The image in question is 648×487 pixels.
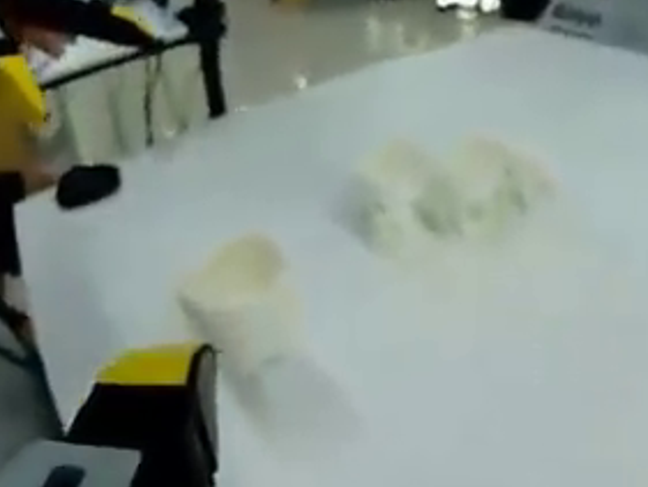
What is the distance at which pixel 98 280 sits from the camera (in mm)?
470

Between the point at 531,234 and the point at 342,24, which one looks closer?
the point at 531,234

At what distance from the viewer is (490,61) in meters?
0.889

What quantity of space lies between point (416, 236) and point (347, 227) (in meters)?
0.072

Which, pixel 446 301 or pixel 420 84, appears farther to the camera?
pixel 420 84

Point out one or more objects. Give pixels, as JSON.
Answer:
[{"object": "single cup", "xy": [245, 298]}]

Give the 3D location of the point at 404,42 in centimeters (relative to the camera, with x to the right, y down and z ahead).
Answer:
(65.0, -172.9, 395.7)

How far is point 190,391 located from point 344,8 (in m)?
5.770

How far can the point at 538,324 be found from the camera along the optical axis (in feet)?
1.173

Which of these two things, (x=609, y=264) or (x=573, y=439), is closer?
(x=573, y=439)

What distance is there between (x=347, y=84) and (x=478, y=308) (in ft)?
1.840

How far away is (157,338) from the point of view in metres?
0.403

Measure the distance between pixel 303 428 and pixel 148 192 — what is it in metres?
0.388

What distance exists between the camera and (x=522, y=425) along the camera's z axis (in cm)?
29.1

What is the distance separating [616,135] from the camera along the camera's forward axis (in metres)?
0.585

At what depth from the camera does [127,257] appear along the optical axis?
1.626 feet

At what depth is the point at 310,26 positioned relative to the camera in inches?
184.92

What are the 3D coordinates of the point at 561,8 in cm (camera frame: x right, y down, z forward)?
(112.5, -115.2, 198.9)
